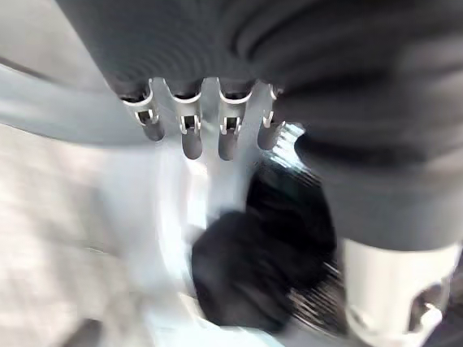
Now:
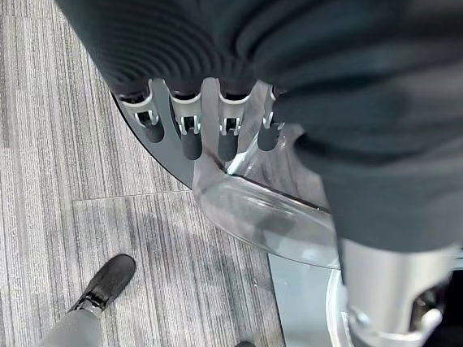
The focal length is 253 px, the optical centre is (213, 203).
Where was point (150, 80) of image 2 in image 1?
on the gripper
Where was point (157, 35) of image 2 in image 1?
on the gripper
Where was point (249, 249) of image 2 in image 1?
[89, 208]
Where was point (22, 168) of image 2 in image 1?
out of view
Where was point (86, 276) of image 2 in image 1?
out of view
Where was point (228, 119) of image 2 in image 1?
on the gripper
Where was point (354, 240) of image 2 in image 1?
on the gripper
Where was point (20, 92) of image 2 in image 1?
out of view
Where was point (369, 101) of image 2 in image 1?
on the gripper
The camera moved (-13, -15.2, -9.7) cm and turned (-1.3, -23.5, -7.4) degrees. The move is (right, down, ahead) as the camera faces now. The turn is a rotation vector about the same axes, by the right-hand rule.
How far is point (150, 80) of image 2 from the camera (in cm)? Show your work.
Same point in image 1: it moves with the camera, so can't triangulate
Depth ≈ 8.8 cm
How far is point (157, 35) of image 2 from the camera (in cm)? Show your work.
Same point in image 1: it moves with the camera, so can't triangulate
Depth ≈ 6.5 cm
